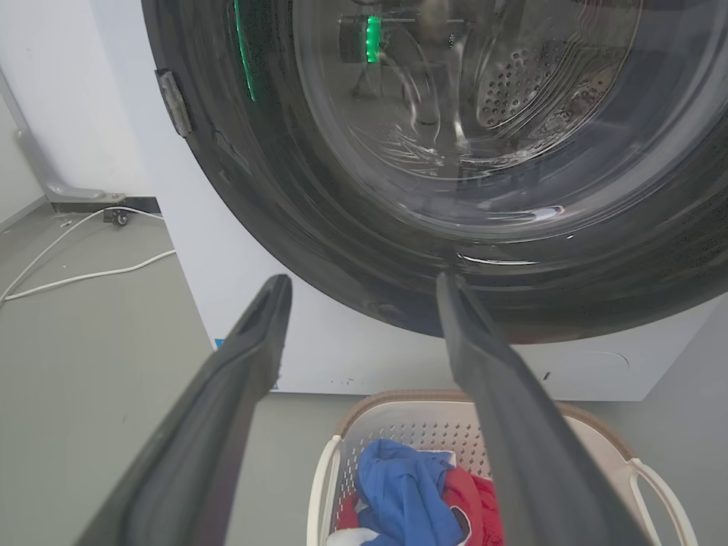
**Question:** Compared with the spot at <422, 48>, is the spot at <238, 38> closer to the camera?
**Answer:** Yes.

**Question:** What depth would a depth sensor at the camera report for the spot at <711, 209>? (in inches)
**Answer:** 11.1 in.

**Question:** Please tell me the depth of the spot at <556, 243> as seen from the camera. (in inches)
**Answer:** 13.0 in.

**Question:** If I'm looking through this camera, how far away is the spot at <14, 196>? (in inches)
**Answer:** 36.3 in.

